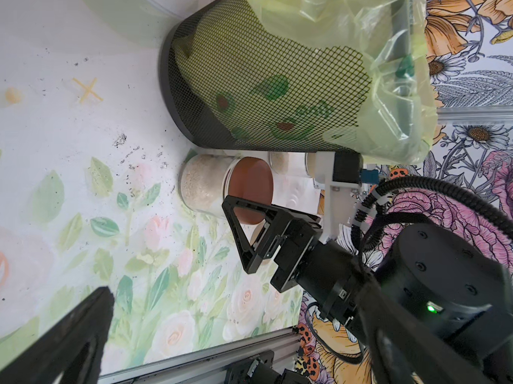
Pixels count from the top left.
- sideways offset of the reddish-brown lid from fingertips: Right by 1.5 centimeters
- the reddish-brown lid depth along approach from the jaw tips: 21.6 centimeters
